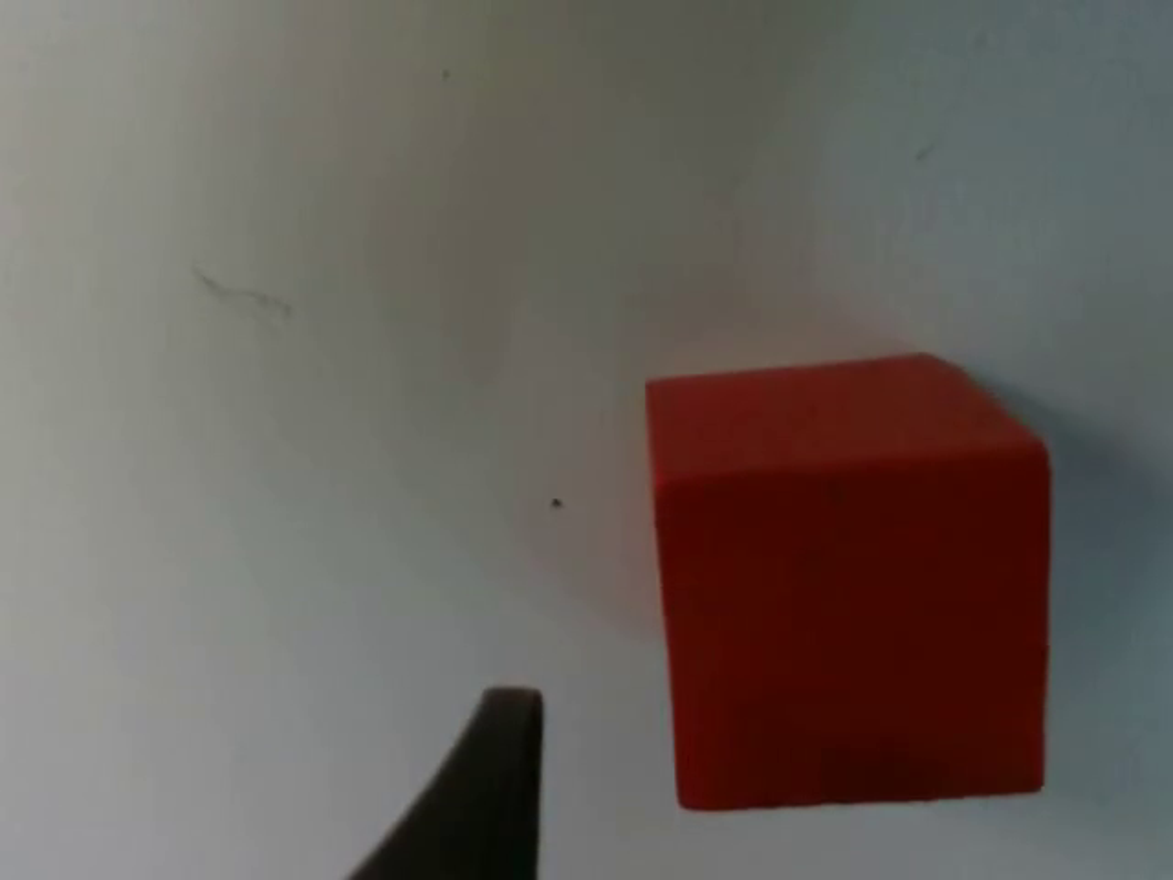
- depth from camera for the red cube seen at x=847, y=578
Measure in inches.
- It's 5.6 in away.
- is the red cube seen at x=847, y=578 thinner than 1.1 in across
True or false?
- false
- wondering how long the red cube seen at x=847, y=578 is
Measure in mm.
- Around 69 mm long.
